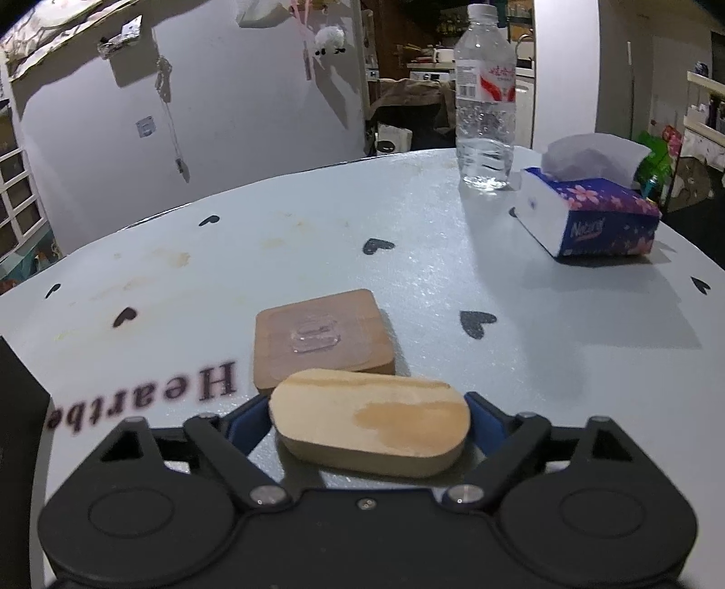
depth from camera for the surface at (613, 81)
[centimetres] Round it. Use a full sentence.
The depth of the surface at (613, 81) is 91 cm.
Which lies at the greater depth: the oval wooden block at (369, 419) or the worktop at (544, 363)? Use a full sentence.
Of the oval wooden block at (369, 419) and the worktop at (544, 363), the more distant from the viewpoint is the worktop.
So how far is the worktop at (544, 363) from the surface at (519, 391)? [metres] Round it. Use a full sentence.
The distance separating the worktop at (544, 363) and the surface at (519, 391) is roughly 0.03 m.
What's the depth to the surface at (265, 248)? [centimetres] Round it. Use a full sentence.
The distance from the camera to the surface at (265, 248) is 30 cm.
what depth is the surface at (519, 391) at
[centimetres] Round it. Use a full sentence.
The z-distance from the camera to the surface at (519, 391) is 16 cm.
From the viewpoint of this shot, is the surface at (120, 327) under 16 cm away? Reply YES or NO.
NO.
